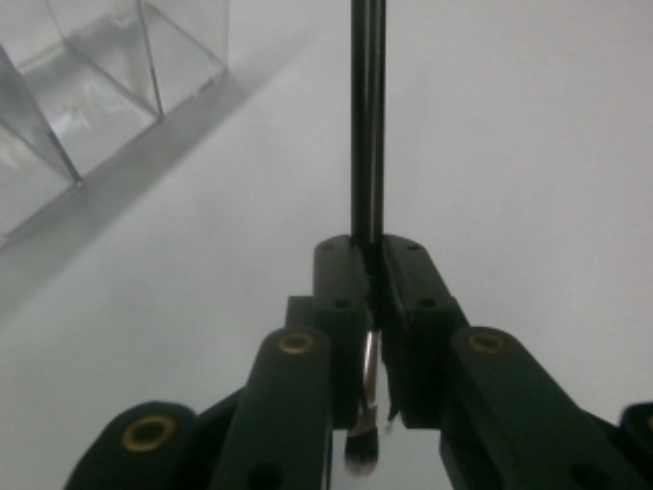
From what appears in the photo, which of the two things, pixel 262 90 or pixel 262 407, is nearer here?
pixel 262 407

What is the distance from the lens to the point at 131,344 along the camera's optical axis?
14.9 centimetres

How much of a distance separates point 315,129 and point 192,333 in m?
0.10

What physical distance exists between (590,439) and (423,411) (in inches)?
1.17

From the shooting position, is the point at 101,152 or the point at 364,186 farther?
the point at 101,152

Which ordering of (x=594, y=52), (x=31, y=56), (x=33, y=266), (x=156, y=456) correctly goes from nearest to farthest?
(x=156, y=456), (x=33, y=266), (x=31, y=56), (x=594, y=52)

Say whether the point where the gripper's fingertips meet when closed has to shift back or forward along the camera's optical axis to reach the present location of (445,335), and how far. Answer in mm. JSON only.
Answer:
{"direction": "back", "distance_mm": 37}

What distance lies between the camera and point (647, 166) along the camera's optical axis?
235 millimetres

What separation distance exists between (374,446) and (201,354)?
8.0 centimetres

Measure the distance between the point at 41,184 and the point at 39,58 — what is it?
0.191 feet

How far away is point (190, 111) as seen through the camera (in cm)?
18.7

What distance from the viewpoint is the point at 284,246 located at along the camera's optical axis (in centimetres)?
17.4

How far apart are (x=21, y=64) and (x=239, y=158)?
93 millimetres

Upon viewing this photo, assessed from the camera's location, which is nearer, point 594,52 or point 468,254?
point 468,254

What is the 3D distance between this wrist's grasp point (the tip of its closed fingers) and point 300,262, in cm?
6.3

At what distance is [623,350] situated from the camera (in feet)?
0.62

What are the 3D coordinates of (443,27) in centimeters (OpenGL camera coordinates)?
(6.4, 11.8, -24.0)

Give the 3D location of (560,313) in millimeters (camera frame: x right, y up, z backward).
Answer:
(100, -29, -189)

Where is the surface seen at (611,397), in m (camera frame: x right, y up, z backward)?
(0.116, -0.062, -0.180)

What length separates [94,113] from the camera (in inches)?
6.77

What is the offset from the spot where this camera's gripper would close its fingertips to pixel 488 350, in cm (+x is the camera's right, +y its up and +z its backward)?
(1.7, -0.9, 4.3)

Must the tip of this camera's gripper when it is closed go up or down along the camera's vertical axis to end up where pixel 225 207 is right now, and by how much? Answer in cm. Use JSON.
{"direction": "up", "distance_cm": 2.2}

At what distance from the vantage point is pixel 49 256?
0.505 ft

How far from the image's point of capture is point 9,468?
13.0 centimetres

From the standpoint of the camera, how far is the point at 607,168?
22.7 cm

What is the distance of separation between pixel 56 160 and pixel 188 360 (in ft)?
0.27

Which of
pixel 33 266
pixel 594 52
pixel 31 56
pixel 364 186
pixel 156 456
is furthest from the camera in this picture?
pixel 594 52
